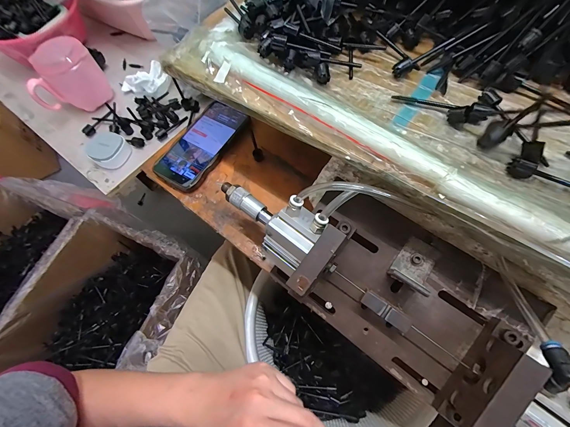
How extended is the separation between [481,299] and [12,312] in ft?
2.93

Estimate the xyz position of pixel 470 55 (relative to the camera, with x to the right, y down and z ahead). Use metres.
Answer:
(0.185, -0.158, 0.271)

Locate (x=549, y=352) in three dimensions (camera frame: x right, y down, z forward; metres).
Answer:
(0.201, 0.106, 0.205)

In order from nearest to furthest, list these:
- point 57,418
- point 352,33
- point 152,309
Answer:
point 57,418, point 352,33, point 152,309

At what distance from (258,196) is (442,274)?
251mm

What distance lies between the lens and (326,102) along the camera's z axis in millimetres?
259

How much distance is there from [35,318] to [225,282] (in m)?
0.56

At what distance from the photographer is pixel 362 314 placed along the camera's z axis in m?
0.30

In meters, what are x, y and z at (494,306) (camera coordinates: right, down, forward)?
(0.207, 0.092, 0.268)

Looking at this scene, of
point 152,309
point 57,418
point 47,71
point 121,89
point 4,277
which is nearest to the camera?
point 57,418

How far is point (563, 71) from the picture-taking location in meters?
0.26

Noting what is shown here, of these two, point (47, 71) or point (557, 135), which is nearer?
point (557, 135)

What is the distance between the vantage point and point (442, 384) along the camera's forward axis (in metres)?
0.27

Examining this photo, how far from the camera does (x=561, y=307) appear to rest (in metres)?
0.27

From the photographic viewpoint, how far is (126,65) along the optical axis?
20.80 inches

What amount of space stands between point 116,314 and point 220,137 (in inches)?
23.09

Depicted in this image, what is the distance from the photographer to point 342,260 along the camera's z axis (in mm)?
311

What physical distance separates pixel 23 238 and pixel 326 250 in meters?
0.97

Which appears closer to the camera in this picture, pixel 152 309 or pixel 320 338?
pixel 320 338

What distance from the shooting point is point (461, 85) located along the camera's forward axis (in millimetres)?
277

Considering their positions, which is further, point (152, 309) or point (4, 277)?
point (4, 277)

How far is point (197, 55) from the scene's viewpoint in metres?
0.32

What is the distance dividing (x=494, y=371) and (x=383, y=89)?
0.27 m
